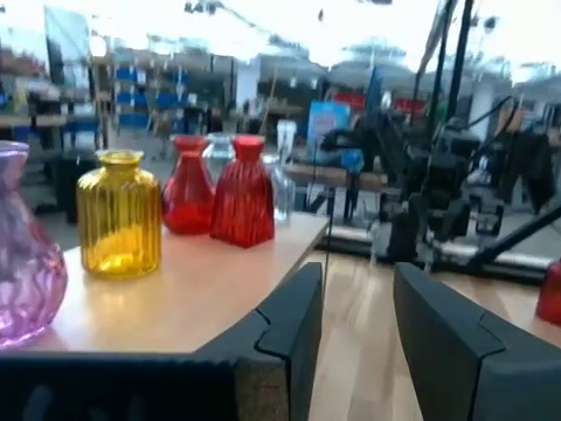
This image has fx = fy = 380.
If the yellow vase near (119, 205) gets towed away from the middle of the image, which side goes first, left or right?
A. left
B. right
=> A
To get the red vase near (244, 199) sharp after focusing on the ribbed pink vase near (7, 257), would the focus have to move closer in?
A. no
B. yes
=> A
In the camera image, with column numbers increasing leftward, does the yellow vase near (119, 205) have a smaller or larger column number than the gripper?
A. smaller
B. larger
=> B
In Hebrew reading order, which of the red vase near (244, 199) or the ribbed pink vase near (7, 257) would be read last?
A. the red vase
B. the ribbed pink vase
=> B
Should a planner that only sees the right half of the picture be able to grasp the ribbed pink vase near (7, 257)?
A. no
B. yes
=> A
